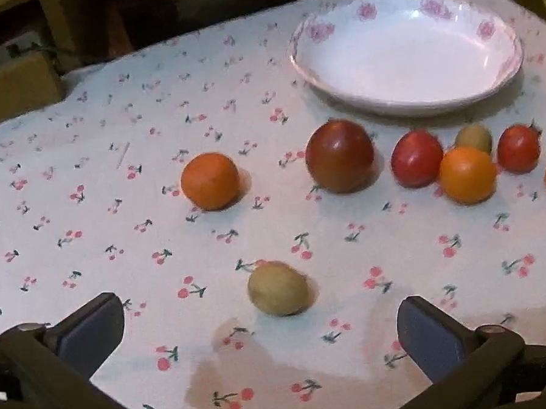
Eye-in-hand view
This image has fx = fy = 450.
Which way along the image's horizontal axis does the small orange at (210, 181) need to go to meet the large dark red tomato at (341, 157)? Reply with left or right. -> right
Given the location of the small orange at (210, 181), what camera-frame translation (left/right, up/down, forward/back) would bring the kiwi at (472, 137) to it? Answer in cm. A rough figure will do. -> 16 cm to the left, 3 cm down and 2 cm forward
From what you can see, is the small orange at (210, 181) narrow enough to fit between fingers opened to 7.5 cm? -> yes
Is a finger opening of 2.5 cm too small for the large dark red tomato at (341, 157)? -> yes
